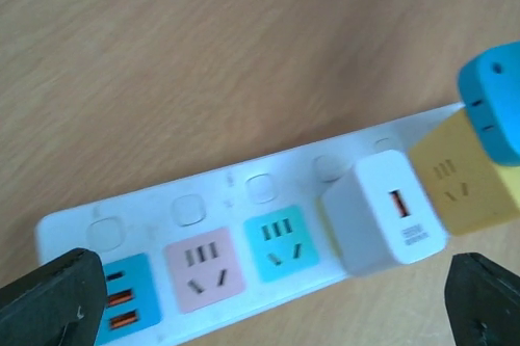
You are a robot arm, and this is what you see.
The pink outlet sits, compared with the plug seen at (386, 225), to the left in the photo.
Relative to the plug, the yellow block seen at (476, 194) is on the right in the image.
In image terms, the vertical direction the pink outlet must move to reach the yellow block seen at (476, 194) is up.
